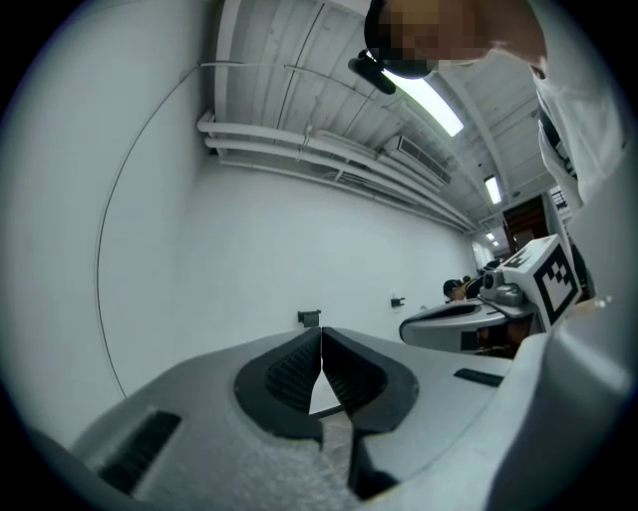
which one closer to camera, pixel 353,352 or pixel 310,303? Format: JSON
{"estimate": "pixel 353,352"}

farther from camera: pixel 345,266 or pixel 279,282? Format: JSON
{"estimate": "pixel 345,266"}

Camera distance of pixel 387,167? Use feet. A rough figure will do. Format: JSON
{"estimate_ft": 5}

Compute the depth of pixel 238,133 in camera coordinates. Use feet. A rough figure will do. Format: JSON
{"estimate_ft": 3}

